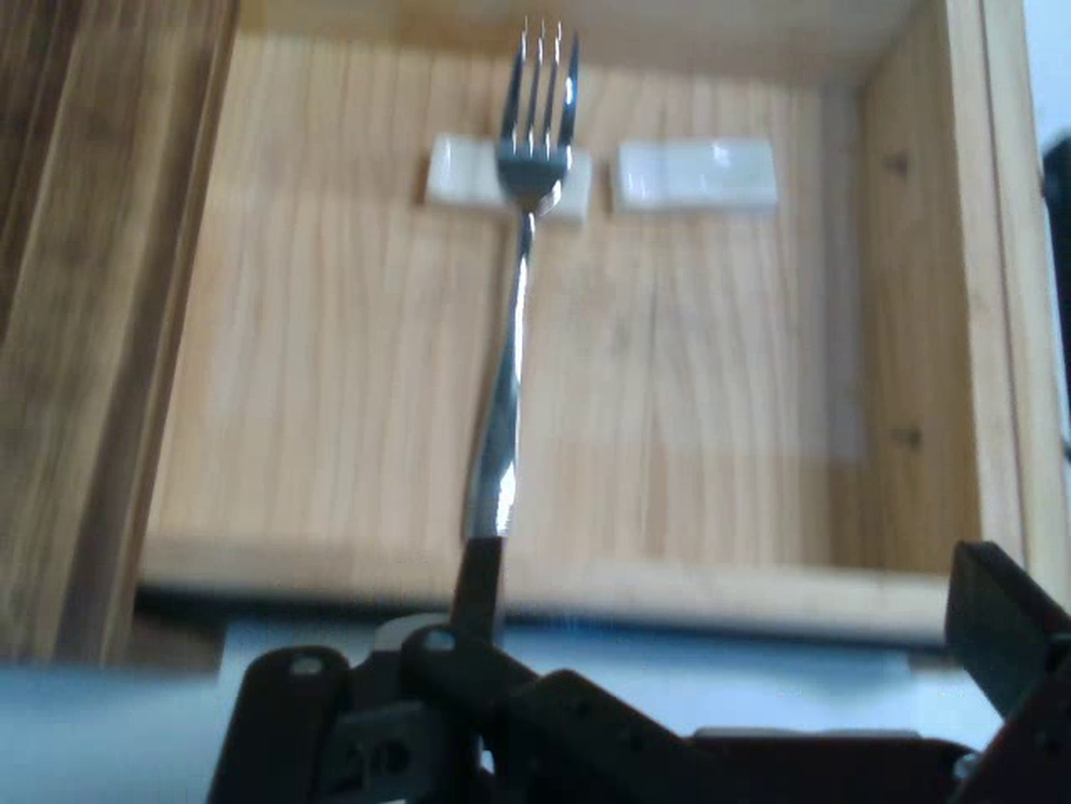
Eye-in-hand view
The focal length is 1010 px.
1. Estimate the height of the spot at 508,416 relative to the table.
2.7 cm
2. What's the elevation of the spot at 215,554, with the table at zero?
11.1 cm
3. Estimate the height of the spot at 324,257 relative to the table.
2.2 cm
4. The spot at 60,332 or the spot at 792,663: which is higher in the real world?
the spot at 60,332
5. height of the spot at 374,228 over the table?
2.2 cm
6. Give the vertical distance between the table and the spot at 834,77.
3.1 cm
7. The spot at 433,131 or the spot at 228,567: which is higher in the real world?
the spot at 228,567
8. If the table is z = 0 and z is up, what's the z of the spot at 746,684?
0.0 cm
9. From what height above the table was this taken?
44.8 cm
